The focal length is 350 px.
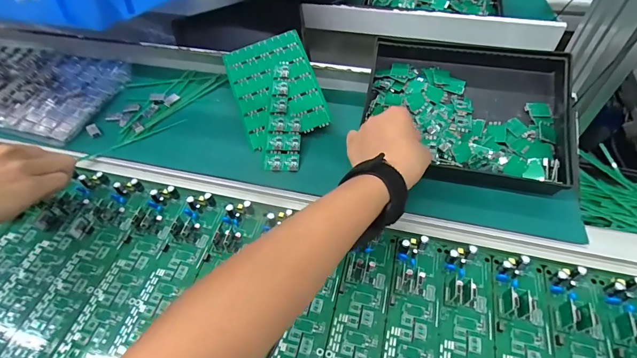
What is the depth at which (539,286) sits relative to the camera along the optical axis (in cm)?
34.9

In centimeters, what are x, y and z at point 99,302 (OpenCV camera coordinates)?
(-22.8, 12.9, 36.9)

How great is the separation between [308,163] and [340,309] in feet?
0.615

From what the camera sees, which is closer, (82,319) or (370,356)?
(370,356)

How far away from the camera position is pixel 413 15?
1.923ft

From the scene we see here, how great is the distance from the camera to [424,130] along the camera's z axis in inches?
16.68

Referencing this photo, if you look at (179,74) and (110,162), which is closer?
(110,162)

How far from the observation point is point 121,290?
37.5 cm

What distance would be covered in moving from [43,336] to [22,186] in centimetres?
15.1

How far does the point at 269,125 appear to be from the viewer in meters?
0.468

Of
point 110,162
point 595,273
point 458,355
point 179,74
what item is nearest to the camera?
point 458,355

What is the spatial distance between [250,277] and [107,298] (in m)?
0.259

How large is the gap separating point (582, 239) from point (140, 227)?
482 millimetres

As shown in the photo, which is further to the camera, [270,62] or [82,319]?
[270,62]

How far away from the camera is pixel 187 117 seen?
0.524 metres

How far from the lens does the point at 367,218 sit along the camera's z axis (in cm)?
28.1

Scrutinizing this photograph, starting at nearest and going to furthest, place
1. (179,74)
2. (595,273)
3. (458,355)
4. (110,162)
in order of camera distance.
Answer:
(458,355)
(595,273)
(110,162)
(179,74)

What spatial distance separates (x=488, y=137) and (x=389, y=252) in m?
0.185

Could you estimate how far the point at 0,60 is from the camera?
24.81 inches

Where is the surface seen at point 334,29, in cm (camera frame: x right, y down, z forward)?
(2.8, -26.6, 62.9)

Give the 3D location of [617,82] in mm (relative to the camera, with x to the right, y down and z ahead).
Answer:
(364, -118, 431)

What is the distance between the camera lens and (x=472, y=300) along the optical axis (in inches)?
13.55
